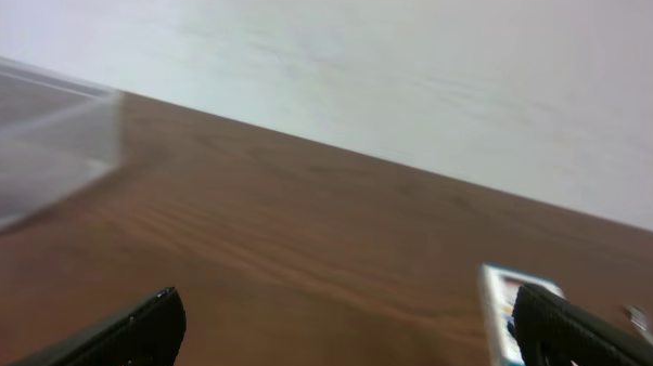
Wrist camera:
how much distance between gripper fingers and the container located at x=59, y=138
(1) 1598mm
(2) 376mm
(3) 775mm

(2)

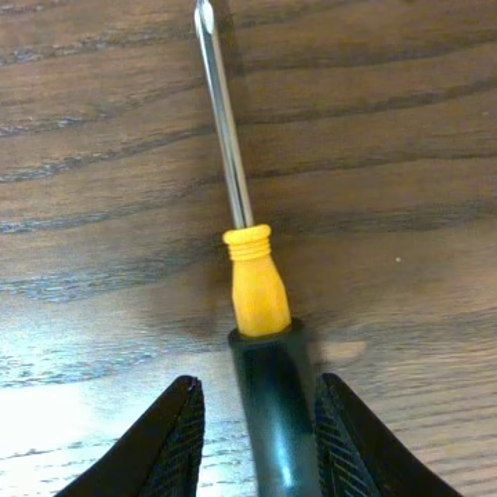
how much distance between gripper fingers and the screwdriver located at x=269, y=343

15mm

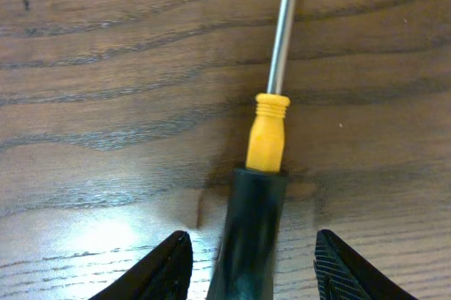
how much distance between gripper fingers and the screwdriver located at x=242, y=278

8mm

